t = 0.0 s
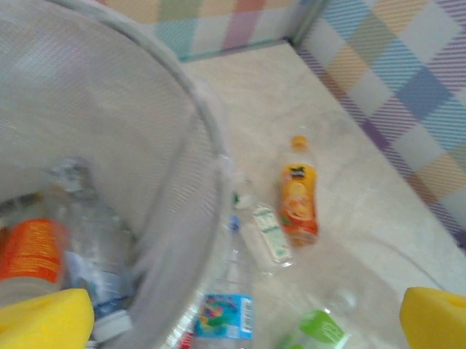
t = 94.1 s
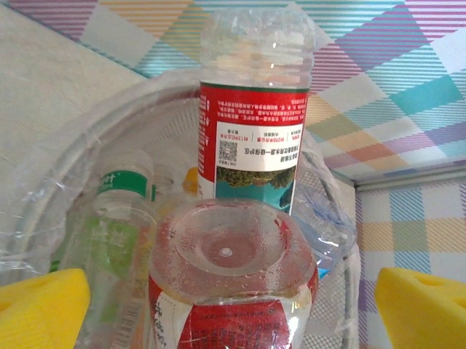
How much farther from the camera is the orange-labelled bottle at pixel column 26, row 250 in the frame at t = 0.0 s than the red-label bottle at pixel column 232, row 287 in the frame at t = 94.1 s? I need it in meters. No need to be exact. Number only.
0.19
